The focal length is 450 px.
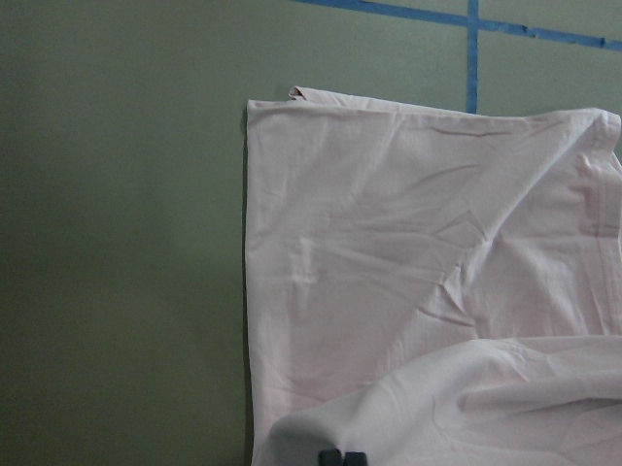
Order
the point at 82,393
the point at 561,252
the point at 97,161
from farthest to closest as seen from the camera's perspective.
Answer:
the point at 561,252, the point at 97,161, the point at 82,393

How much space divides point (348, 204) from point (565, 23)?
26.2 cm

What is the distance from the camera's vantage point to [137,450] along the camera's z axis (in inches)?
12.29

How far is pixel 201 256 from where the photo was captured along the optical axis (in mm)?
336

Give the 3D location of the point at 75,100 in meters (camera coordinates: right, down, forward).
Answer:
(-0.177, -0.102, 0.339)

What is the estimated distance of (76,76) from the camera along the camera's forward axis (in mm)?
341

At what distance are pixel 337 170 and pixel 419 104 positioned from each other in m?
0.092

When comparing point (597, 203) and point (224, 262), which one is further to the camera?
point (597, 203)

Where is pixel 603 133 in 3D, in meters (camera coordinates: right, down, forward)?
(0.250, -0.088, 0.386)

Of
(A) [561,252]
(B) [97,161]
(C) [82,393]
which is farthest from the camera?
(A) [561,252]

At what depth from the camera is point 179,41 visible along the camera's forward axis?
35.5 centimetres

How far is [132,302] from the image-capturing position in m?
0.325

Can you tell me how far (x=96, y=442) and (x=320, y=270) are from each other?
195 millimetres

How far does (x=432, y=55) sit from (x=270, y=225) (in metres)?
0.200

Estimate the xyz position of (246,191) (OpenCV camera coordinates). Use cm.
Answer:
(-5.0, -3.4, 34.5)

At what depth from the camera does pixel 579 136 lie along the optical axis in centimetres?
38.1

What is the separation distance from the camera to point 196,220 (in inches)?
13.35

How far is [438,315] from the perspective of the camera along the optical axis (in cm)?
34.4

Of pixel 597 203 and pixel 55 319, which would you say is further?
pixel 597 203

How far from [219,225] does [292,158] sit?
7.6 centimetres

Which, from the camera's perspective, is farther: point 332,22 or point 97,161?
point 332,22

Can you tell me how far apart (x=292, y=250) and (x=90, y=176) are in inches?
6.23

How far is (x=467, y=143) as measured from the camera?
1.215 ft
